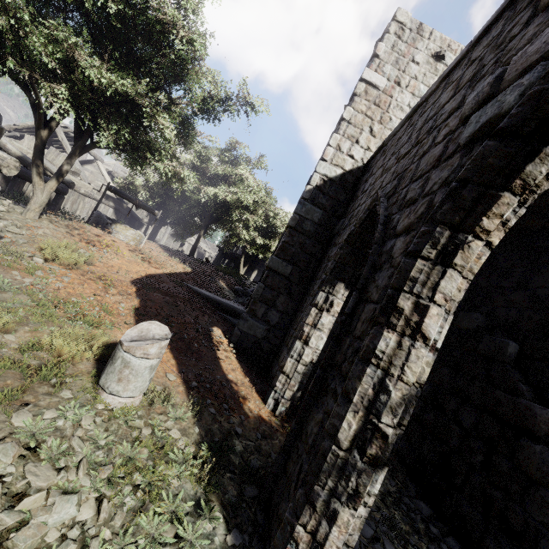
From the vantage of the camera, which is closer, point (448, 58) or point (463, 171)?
point (463, 171)

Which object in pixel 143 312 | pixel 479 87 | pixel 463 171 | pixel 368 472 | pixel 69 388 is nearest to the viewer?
pixel 368 472

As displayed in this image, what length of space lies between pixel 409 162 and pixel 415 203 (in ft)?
4.17

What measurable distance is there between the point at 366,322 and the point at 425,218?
117 centimetres

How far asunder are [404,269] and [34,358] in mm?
4275

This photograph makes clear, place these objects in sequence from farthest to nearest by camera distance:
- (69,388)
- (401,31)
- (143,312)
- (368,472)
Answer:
(401,31)
(143,312)
(69,388)
(368,472)

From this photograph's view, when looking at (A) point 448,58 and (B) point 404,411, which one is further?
(A) point 448,58

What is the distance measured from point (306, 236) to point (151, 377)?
501 cm

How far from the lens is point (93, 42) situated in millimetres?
6727

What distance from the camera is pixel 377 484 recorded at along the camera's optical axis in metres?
2.20

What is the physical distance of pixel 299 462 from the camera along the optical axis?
274 cm

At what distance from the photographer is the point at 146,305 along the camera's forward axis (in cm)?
617

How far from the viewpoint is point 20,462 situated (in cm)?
223

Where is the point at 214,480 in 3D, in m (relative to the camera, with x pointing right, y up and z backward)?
(-0.66, -2.28, -3.04)

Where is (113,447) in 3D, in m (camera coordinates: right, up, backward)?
(-1.60, -1.71, -2.72)

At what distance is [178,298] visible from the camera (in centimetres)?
754

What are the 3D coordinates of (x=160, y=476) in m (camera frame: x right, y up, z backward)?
(-1.08, -1.92, -2.60)

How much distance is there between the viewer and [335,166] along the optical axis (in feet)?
24.2

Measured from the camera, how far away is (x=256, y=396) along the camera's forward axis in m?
5.17

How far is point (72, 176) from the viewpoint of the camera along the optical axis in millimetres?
17250

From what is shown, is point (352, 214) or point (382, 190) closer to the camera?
point (382, 190)

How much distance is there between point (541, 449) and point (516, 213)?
10.6 feet

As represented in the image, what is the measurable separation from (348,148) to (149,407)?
7.39 metres
